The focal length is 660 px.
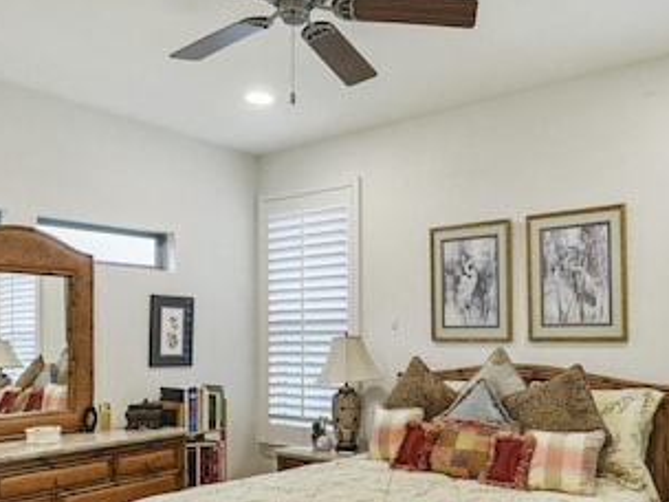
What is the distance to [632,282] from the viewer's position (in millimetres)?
3380

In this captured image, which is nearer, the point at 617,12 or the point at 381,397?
the point at 617,12

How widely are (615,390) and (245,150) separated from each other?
342 cm

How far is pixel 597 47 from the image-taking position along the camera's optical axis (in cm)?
337

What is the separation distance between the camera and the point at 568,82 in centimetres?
379

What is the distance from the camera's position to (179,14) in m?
3.24

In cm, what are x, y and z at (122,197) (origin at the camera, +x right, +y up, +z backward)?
(-140, 33, -472)

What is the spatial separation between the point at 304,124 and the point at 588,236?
2145 mm

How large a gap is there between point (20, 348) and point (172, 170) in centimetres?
162

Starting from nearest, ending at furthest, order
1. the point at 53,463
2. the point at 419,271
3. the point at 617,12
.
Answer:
the point at 617,12
the point at 53,463
the point at 419,271

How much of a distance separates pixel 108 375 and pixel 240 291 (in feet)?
4.03

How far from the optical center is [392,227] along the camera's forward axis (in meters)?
4.58

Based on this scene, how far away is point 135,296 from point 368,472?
2200 millimetres

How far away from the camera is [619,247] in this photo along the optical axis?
345 cm

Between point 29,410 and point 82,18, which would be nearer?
point 82,18

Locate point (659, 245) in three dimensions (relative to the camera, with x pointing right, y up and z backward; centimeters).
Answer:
(169, 3, -331)

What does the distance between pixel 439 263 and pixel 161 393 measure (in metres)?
2.11

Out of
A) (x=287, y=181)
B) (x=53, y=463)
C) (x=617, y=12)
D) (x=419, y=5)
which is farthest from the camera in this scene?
(x=287, y=181)

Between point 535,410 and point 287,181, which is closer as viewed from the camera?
point 535,410

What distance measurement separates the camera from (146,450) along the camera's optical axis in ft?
13.6

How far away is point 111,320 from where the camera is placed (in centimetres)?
459

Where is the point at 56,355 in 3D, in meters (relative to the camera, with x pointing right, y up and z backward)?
(-1.70, -0.67, -4.29)

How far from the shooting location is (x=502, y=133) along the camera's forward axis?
4.06 meters
